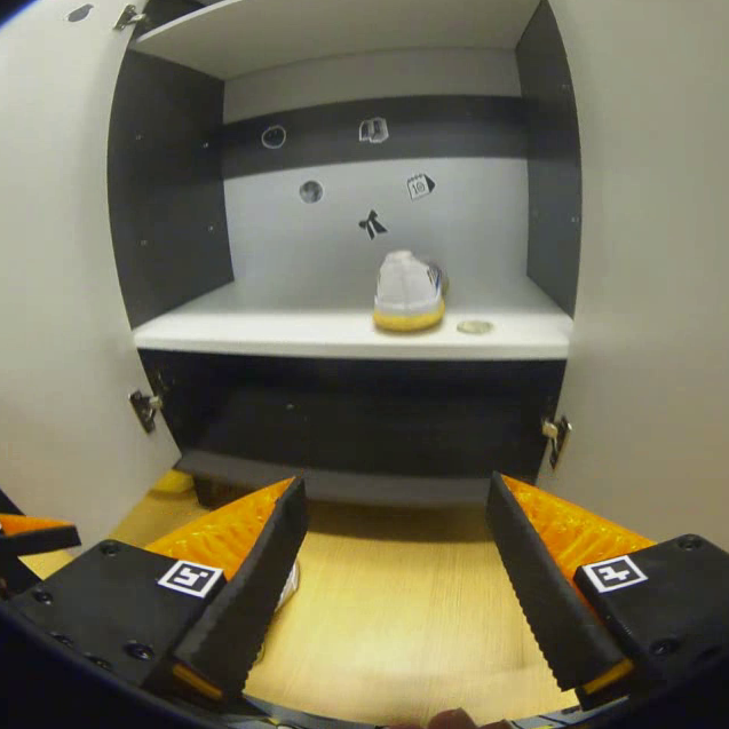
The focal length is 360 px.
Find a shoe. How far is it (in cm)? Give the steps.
Position in the image: (407, 293)
Edges: (377, 291), (445, 291)
Apparent size = 445 − 377 = 68 px
Actual size ≈ 5.7 cm
Distance from the camera = focal length × actual size ÷ apparent size = 360 × 5.7 ÷ 68 = 30.2 cm
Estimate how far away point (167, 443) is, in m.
0.380
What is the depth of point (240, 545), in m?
0.085
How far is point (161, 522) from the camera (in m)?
0.392
